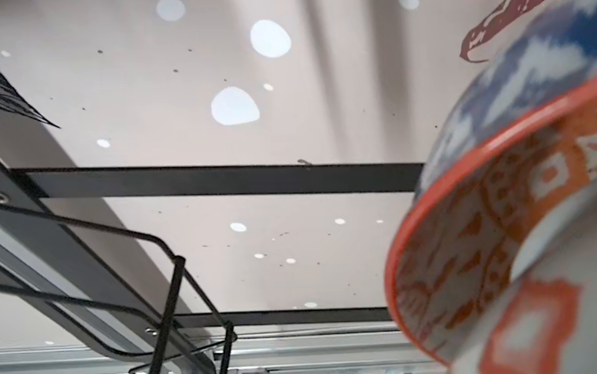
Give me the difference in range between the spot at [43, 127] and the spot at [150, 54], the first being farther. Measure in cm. 6.5 cm
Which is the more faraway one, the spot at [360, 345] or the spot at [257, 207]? The spot at [360, 345]
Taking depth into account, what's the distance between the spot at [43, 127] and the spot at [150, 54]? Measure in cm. 10.9 cm
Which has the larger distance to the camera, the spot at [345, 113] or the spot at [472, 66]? The spot at [345, 113]
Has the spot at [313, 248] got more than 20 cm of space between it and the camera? Yes
